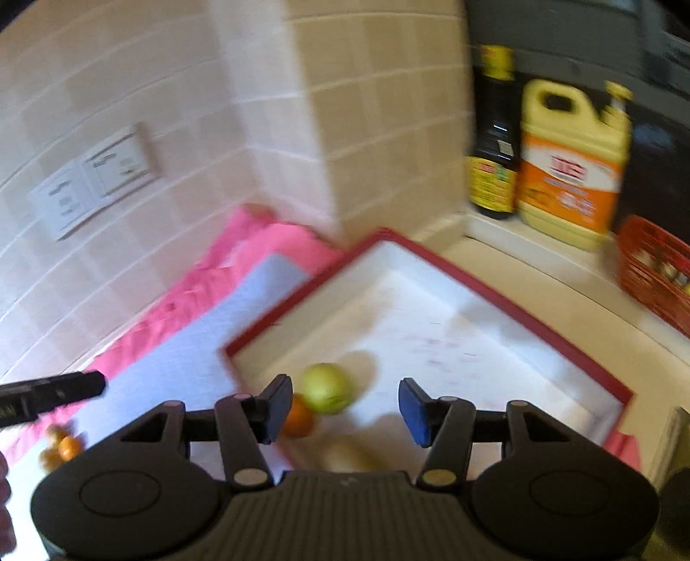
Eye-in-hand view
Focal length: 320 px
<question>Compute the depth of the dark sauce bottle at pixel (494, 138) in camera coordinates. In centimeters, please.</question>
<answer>I'd say 38.1 cm.</answer>
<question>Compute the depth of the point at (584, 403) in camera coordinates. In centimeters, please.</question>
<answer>I'd say 22.3 cm.</answer>
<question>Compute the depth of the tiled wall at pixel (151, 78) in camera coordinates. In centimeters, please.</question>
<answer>I'd say 28.5 cm.</answer>
